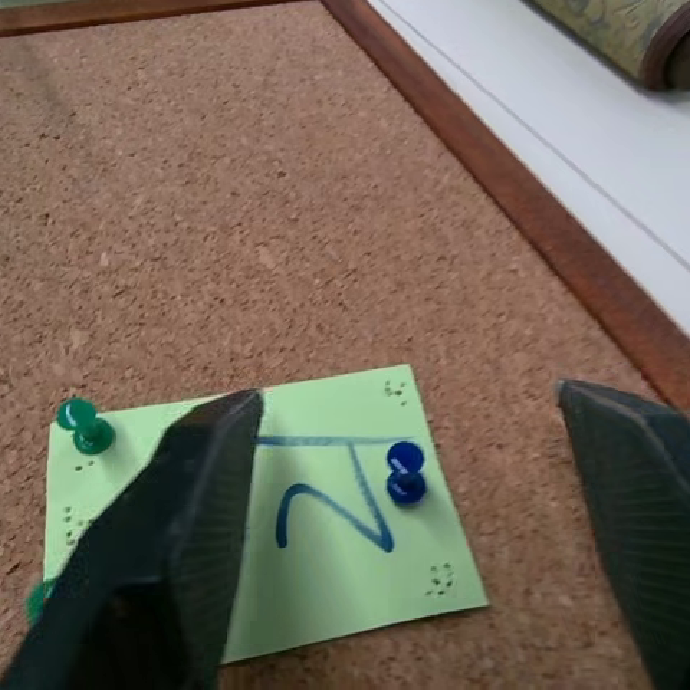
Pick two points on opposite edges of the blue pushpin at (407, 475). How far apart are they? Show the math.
Actual size ≈ 1.2 cm
Edge pixels: (407, 442), (407, 505)
Apparent size = 505 − 442 = 63 px
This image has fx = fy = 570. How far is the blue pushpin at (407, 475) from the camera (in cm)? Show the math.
Distance from the camera = focal length × actual size ÷ apparent size = 570 × 1.2 ÷ 63 = 10.9 cm
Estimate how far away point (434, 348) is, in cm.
13.2
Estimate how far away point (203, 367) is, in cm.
12.4
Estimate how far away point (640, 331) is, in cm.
13.9
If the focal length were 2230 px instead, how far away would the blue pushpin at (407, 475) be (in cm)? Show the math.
Distance from the camera = focal length × actual size ÷ apparent size = 2230 × 1.2 ÷ 63 = 42.5 cm
